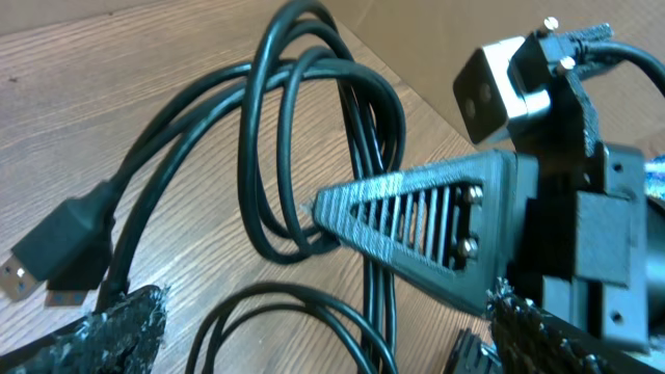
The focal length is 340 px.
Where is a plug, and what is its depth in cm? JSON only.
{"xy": [73, 228], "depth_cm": 9.6}
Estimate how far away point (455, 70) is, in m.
0.705
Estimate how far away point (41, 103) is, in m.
0.419
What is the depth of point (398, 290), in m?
0.507
